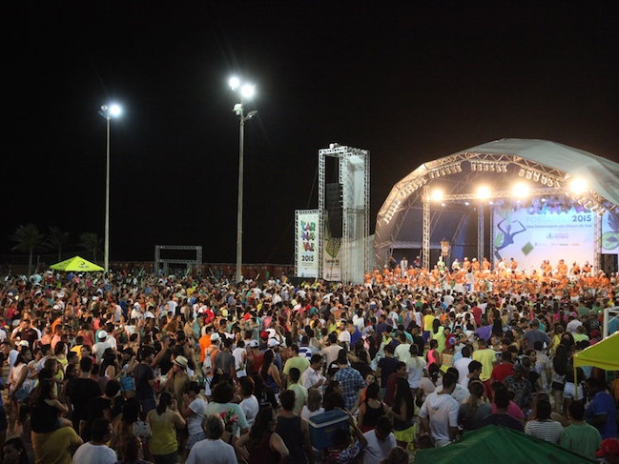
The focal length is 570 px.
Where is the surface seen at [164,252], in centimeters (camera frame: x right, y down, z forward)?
(-1249, 181, 4912)

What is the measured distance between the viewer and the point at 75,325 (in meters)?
12.6

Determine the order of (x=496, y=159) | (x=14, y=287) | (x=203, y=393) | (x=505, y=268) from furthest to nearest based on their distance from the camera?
1. (x=505, y=268)
2. (x=496, y=159)
3. (x=14, y=287)
4. (x=203, y=393)

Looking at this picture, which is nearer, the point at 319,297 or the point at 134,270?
the point at 319,297

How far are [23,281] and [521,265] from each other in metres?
23.8

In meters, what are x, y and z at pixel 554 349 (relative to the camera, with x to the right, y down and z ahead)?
(4.10, 1.96, 9.46)

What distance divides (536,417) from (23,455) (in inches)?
172

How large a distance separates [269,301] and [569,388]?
28.8 ft

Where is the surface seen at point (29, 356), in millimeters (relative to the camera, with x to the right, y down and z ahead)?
(-3575, 1594, 7284)

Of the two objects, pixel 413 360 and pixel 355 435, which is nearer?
pixel 355 435

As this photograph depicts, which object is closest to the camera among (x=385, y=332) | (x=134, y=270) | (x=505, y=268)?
(x=385, y=332)

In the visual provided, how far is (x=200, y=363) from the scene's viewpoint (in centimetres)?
1113

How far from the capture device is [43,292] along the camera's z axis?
52.7 ft

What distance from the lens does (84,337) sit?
9151mm

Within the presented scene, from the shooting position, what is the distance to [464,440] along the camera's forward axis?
3222 millimetres

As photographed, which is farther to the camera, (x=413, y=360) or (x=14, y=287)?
(x=14, y=287)

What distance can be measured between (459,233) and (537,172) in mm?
13457

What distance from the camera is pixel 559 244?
28.4 meters

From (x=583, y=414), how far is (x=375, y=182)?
3624 centimetres

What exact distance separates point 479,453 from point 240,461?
115 inches

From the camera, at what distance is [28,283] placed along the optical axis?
1945 centimetres

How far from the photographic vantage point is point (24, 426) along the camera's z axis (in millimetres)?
5475

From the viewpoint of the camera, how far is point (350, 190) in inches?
1076
